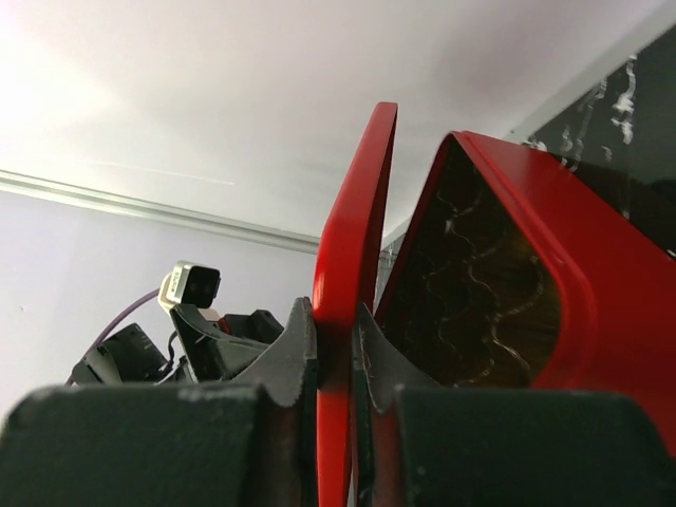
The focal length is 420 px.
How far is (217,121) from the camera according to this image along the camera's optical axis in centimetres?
40.3

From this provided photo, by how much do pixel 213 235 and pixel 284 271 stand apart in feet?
0.497

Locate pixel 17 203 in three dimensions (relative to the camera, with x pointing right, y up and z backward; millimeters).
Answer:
(-593, 100, -747)

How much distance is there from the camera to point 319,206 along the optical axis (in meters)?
0.604

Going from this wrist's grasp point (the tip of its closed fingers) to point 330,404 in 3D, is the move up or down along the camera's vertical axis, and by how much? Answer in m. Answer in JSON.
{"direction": "down", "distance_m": 0.024}

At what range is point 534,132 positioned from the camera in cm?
26.7

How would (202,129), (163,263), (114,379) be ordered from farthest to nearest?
1. (163,263)
2. (202,129)
3. (114,379)

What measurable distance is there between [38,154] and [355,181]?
2.095 feet

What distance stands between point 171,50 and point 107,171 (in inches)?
14.98

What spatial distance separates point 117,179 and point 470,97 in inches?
21.99

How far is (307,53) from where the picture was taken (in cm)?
28.3

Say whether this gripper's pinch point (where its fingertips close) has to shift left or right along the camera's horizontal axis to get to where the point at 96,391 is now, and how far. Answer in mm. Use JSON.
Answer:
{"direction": "left", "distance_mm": 19}

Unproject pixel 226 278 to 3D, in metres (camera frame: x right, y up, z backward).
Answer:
(-0.217, -0.038, -0.777)

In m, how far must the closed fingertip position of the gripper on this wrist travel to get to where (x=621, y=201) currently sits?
0.137

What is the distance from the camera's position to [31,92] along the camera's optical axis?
1.330ft

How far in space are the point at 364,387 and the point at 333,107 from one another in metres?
0.305

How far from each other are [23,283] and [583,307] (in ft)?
2.899

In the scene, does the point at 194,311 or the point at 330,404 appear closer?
the point at 330,404

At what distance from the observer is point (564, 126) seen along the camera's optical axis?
237mm

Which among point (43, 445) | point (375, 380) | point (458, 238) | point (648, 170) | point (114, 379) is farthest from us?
point (114, 379)

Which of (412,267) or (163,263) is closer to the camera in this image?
(412,267)

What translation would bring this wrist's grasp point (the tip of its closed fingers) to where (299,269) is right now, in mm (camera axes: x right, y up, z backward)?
(-81, -3, -650)

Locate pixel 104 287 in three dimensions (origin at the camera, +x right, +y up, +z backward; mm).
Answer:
(-433, -54, -746)

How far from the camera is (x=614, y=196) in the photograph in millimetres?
187

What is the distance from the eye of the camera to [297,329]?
0.379 feet

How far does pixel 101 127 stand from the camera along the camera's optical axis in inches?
18.11

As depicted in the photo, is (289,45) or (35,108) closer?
(289,45)
